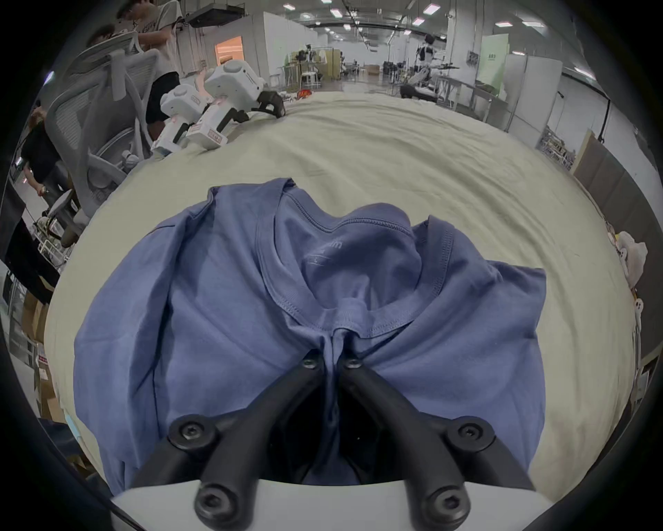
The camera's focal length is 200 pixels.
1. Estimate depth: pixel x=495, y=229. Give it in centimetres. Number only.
15
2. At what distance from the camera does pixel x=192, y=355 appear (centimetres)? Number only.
10
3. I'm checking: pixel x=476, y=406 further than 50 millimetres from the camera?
yes
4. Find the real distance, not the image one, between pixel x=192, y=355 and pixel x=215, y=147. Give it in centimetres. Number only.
37
